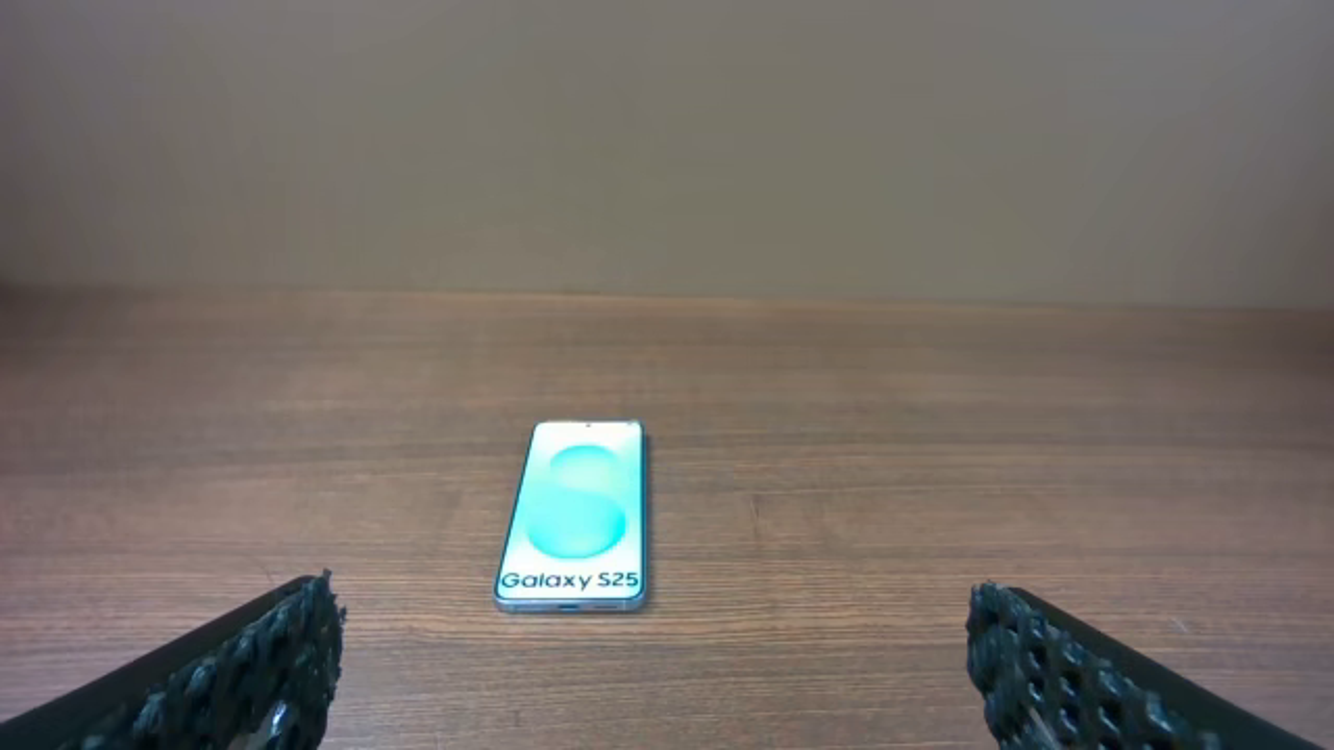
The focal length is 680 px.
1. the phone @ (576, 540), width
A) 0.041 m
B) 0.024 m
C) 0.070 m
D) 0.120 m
C
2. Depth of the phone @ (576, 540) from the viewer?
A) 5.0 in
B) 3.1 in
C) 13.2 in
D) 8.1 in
C
